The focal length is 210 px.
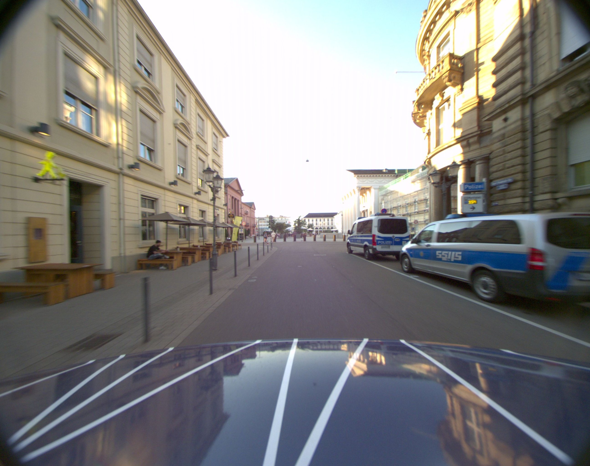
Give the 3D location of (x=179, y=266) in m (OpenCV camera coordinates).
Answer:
(-5.44, 1.47, 9.67)

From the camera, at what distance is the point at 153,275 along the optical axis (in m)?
8.49

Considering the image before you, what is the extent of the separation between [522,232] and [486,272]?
101cm

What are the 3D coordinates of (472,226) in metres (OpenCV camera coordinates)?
(4.14, -0.21, 4.87)

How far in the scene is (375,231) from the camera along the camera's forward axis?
10274 mm

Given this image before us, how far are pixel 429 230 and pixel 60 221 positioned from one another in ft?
36.7

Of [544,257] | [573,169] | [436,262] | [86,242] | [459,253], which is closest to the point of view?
[544,257]

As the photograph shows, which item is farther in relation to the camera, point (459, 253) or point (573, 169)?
point (573, 169)

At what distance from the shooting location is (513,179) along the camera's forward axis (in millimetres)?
9629

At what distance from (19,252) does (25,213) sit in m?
1.03

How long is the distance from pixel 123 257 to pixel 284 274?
6506 mm

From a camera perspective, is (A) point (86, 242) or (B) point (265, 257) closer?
(A) point (86, 242)

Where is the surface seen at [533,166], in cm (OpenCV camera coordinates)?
(1026, -297, 894)

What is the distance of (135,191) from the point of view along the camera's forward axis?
9.02m

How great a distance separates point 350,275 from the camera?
25.6 ft

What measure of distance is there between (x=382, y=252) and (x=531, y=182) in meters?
6.79

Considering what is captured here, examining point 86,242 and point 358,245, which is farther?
point 358,245

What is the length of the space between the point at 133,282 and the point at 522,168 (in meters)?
16.8

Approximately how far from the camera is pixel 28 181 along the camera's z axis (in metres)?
5.44

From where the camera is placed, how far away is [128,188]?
860cm

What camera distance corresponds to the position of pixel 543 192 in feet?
28.3

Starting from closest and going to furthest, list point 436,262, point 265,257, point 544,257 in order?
point 544,257 → point 436,262 → point 265,257

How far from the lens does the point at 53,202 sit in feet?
19.8
